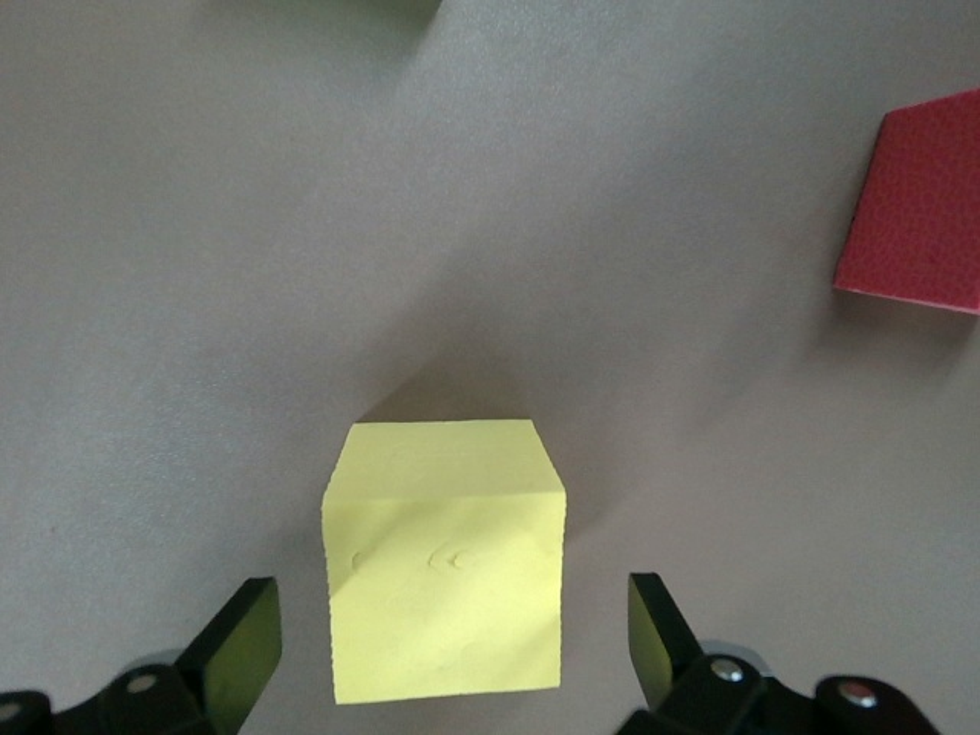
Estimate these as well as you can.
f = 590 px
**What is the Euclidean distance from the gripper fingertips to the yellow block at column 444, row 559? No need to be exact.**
2 cm

